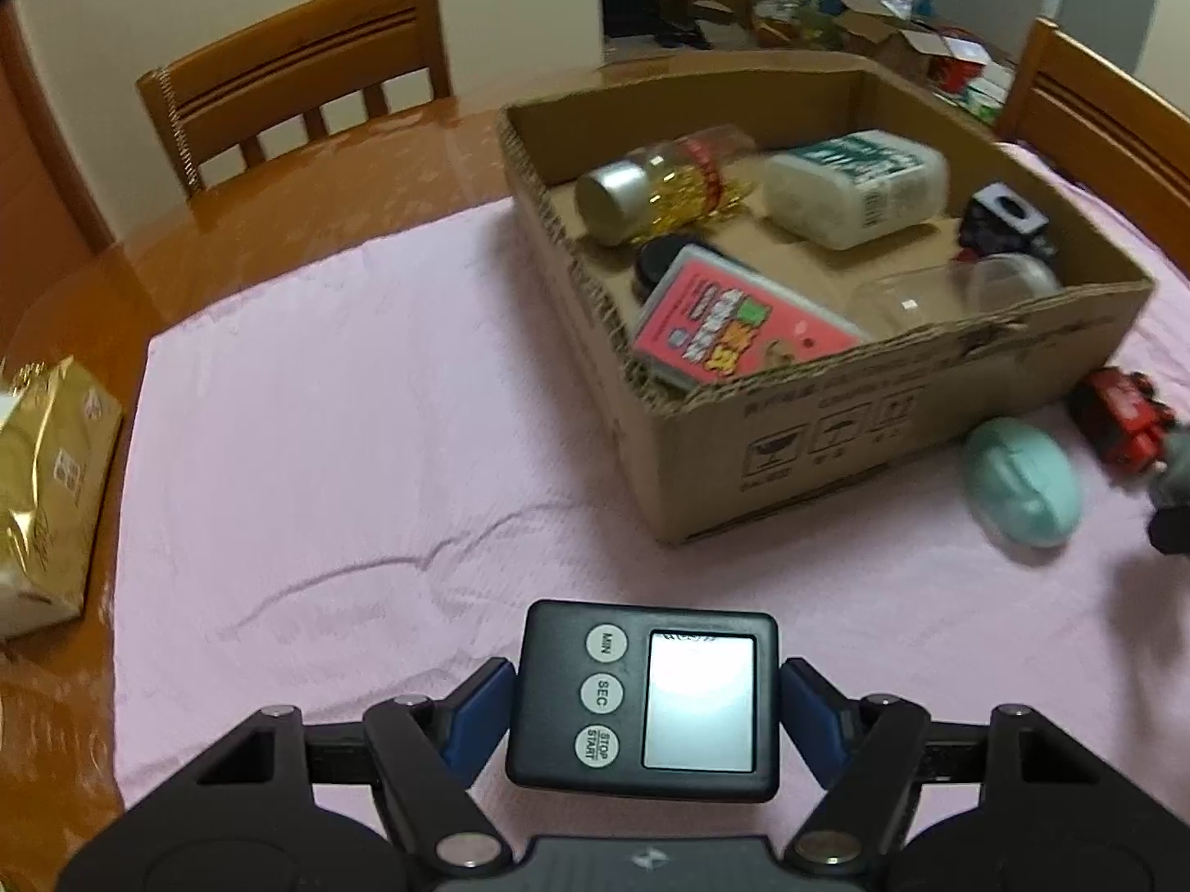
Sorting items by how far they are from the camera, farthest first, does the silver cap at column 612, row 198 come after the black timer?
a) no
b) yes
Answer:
a
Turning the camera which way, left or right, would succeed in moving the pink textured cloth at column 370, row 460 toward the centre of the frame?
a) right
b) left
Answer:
b
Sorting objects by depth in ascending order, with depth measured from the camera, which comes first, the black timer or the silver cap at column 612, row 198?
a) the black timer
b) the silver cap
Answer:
a
